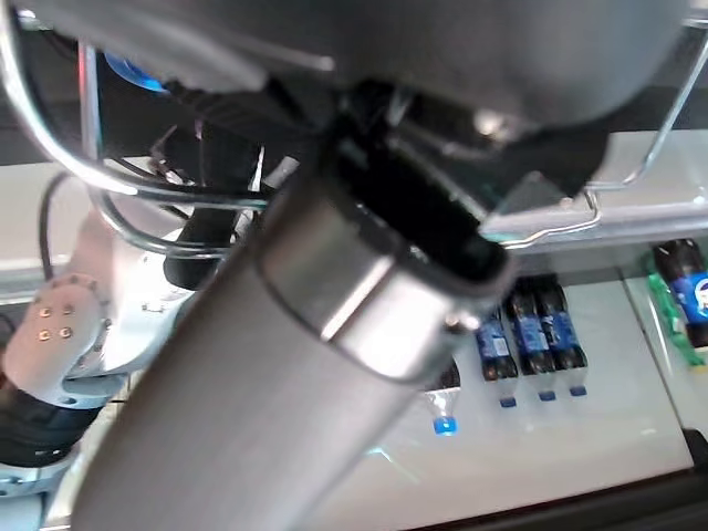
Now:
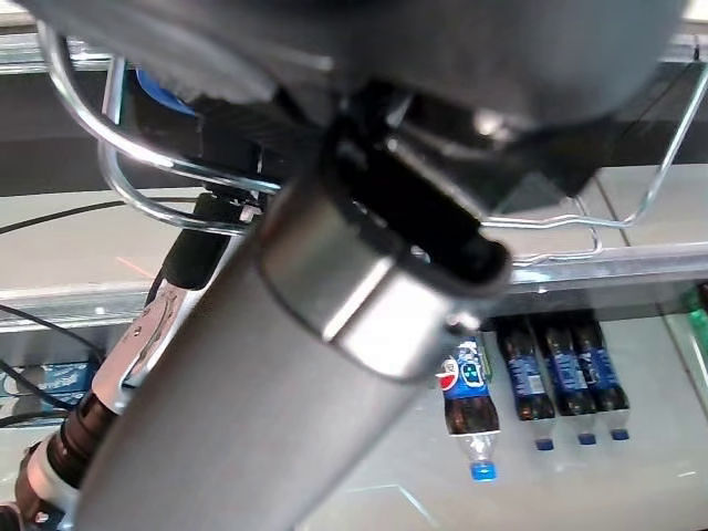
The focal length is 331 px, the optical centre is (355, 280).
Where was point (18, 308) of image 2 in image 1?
out of view
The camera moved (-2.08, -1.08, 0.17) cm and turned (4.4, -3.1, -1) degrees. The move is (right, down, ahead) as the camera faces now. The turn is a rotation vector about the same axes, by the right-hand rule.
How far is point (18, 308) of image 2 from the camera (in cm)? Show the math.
In image 1: out of view, so can't triangulate
Depth ~ 39.1 cm
